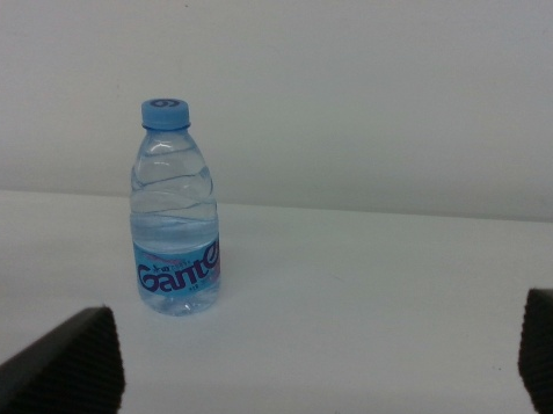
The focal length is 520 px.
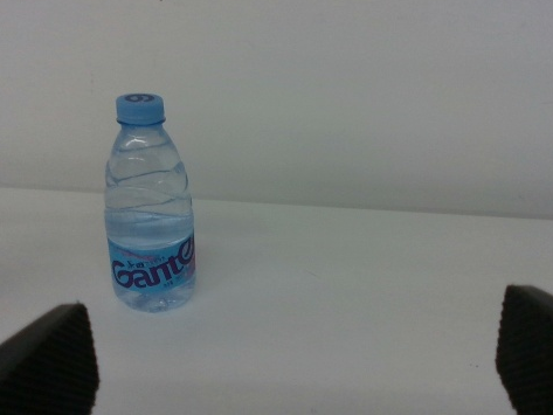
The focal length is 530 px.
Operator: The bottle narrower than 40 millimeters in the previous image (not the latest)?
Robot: Nope.
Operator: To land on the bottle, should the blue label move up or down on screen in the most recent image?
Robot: Up.
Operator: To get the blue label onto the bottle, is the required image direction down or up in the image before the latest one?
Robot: Up.
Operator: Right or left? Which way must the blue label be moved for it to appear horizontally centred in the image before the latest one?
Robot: Right.
